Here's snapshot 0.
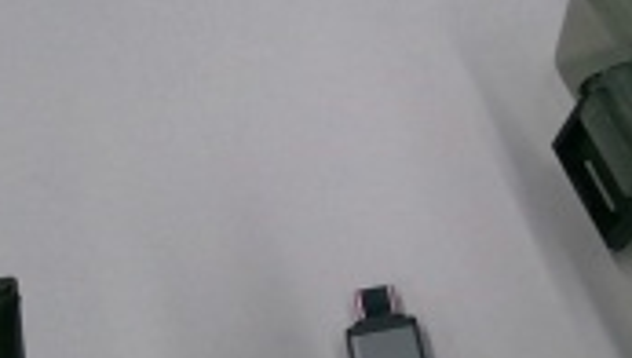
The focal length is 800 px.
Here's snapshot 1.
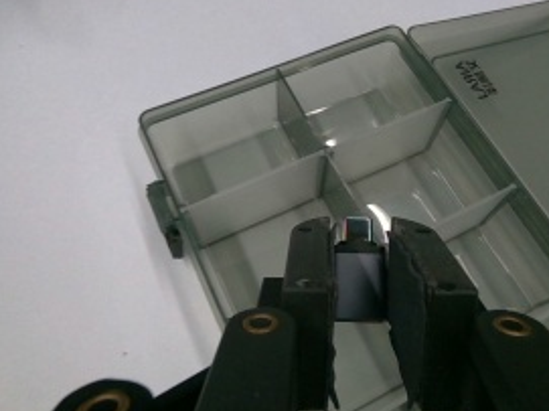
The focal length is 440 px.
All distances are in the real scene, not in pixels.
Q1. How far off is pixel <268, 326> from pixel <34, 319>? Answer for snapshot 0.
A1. 5.0 centimeters.

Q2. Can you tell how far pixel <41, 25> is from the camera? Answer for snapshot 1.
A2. 27.0 centimeters.

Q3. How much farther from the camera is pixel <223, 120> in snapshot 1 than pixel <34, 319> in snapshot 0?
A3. 4.8 centimeters.

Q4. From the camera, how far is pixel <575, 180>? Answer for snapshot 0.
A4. 16.3 centimeters.

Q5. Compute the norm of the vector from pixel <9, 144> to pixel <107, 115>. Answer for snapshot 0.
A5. 2.4 centimeters.

